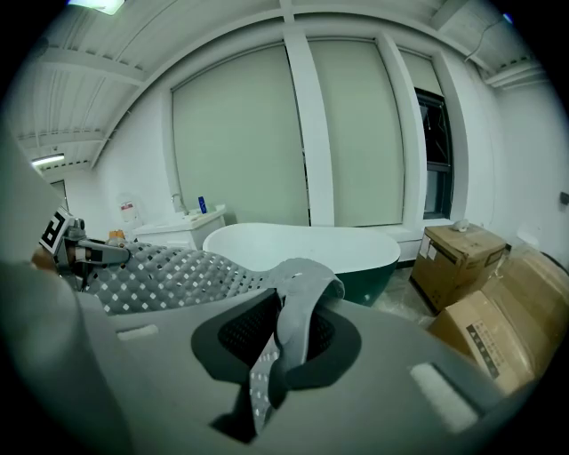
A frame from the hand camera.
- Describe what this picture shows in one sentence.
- A wide-angle view from a gripper shows a grey perforated strip in front of a white and dark green bathtub, with cardboard boxes to the right and covered windows behind.
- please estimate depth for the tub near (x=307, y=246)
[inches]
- Approximately 42.7 inches
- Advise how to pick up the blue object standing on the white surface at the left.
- Grip it gently around its sides.
